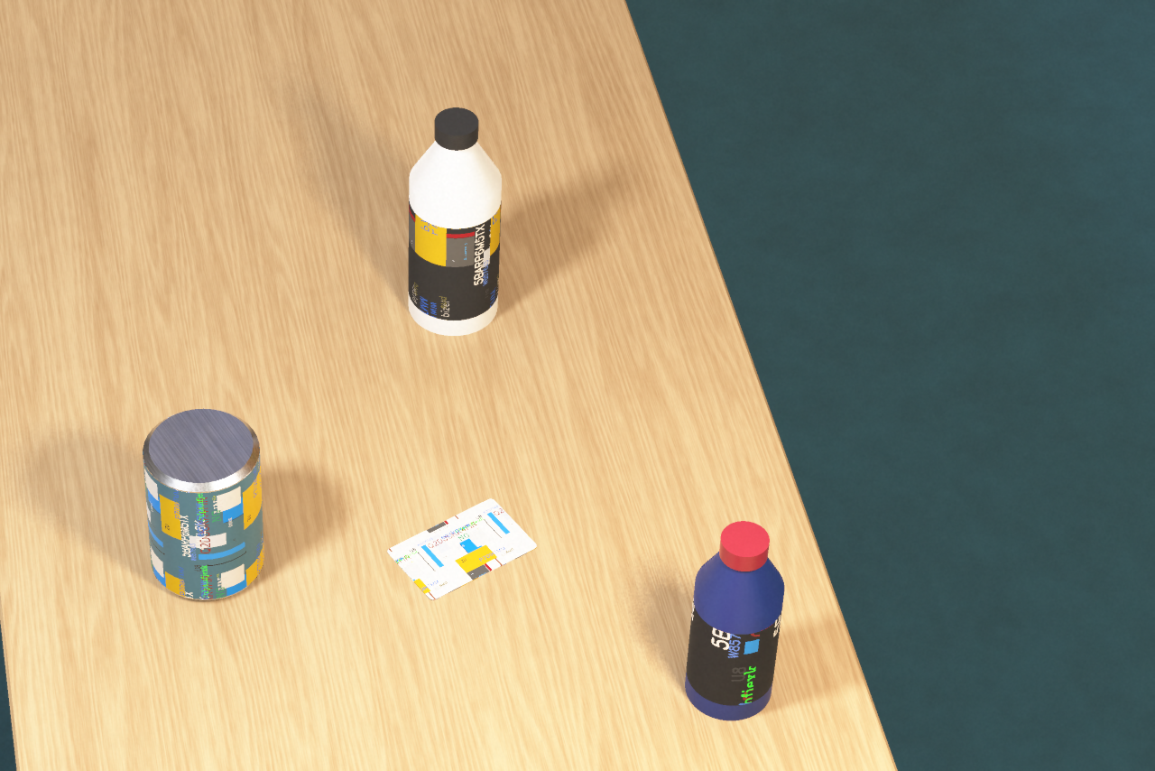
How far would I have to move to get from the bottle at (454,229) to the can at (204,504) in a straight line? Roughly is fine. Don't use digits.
One foot.
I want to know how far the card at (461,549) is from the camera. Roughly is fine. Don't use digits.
Seven feet.
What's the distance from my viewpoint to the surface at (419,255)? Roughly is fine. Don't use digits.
Seven feet.
